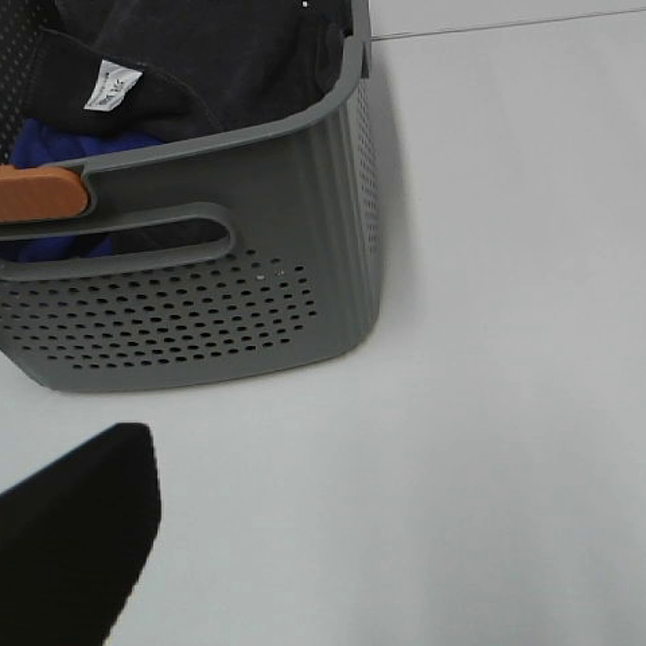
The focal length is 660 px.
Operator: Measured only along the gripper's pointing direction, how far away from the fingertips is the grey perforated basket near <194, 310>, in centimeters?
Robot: 24 cm
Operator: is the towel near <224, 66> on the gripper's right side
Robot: no
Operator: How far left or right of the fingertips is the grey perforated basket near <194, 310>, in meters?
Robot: left: 0.12 m
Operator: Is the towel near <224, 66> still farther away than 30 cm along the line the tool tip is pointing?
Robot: yes
